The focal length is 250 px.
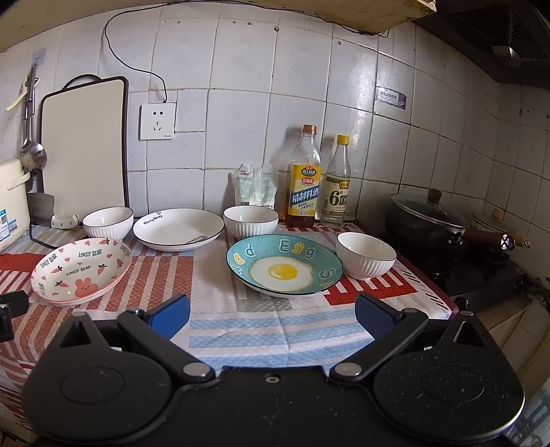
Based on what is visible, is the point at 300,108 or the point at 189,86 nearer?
the point at 189,86

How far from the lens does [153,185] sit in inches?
23.55

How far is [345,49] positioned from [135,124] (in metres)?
0.59

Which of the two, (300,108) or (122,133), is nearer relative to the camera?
(122,133)

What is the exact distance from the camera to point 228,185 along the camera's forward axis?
0.65m

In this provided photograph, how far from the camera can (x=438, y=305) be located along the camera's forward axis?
38.6cm

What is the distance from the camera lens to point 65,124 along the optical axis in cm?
43.9

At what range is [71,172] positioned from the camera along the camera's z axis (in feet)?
1.59

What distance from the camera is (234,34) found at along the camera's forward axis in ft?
1.56

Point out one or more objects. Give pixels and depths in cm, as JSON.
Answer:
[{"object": "wok", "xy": [428, 220], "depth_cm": 52.6}, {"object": "blue egg plate", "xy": [284, 269], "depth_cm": 45.0}, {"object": "white plate", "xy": [179, 229], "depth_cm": 55.9}, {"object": "pink rabbit plate", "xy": [81, 270], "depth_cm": 36.3}]

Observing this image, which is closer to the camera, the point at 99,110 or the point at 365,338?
the point at 365,338

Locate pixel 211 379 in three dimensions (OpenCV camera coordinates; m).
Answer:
(-0.015, 0.034, 0.054)

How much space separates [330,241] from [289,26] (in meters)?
0.57

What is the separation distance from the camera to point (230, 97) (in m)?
0.55

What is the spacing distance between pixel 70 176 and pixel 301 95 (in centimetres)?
63.1

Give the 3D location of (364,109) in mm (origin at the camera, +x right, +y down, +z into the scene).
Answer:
(263, -365, 627)

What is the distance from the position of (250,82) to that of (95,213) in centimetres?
48.1

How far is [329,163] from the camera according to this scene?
672mm
